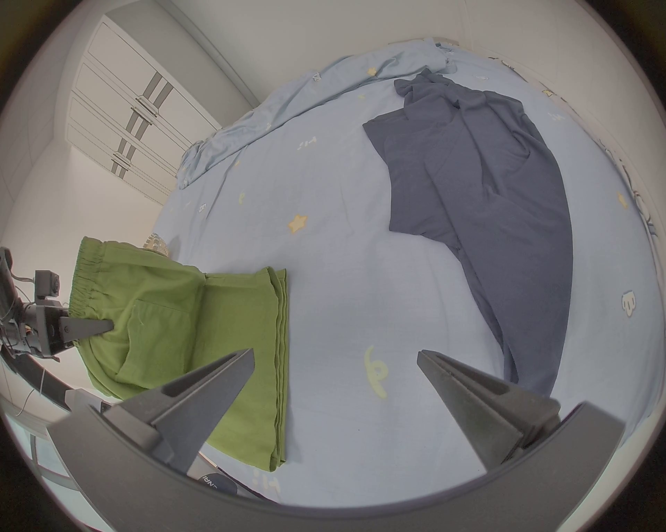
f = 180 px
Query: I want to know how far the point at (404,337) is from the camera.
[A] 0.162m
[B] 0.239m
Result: A
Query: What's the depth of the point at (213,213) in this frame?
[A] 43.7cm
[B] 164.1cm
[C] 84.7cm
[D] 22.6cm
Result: A
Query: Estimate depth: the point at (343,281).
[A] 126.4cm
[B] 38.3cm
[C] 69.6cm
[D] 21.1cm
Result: D
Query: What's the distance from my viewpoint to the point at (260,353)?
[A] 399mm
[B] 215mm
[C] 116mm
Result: B
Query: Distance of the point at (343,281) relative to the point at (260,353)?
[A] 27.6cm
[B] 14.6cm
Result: B
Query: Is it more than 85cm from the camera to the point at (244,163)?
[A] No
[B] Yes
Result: A
